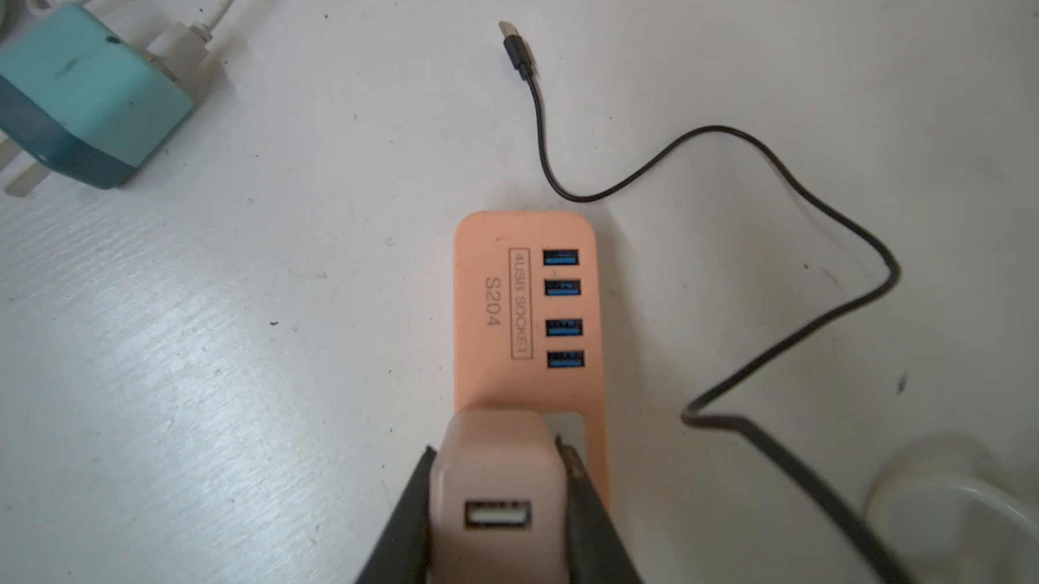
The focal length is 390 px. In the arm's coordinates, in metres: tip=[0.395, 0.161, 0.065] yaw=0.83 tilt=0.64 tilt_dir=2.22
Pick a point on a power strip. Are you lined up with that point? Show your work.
Power strip: pixel (526, 255)
Spot straight below the gripper: (493, 474)
Gap right in the image ≈ 0.014 m
Gap up in the image ≈ 0.055 m
Image right, in the arm's axes = (cos(yaw), sin(yaw)) = (cos(0.83), sin(0.83)) = (0.675, 0.738)
Image up, in the arm's axes = (-sin(yaw), cos(yaw)) = (-0.738, 0.675)
Move = gap right · image right + gap up · image up = 0.014 · (0.675, 0.738) + 0.055 · (-0.738, 0.675) = (-0.031, 0.047) m
New position = tip + move = (0.395, 0.161) + (-0.031, 0.047) = (0.364, 0.208) m
Distance to move = √((-0.031)² + 0.047²) = 0.056 m
Lined up (within 0.02 m)? 0.056 ≥ 0.02, so no
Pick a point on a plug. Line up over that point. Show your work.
Plug: pixel (85, 103)
Spot straight below the gripper: (493, 474)
Gap right in the image ≈ -0.133 m
Gap up in the image ≈ 0.099 m
Image right, in the arm's axes = (cos(yaw), sin(yaw)) = (cos(0.83), sin(0.83)) = (0.675, 0.738)
Image up, in the arm's axes = (-sin(yaw), cos(yaw)) = (-0.738, 0.675)
Move = gap right · image right + gap up · image up = -0.133 · (0.675, 0.738) + 0.099 · (-0.738, 0.675) = (-0.163, -0.031) m
New position = tip + move = (0.395, 0.161) + (-0.163, -0.031) = (0.232, 0.130) m
Distance to move = √((-0.163)² + (-0.031)²) = 0.166 m
Lined up before the move (within 0.02 m)? 0.166 ≥ 0.02, so no
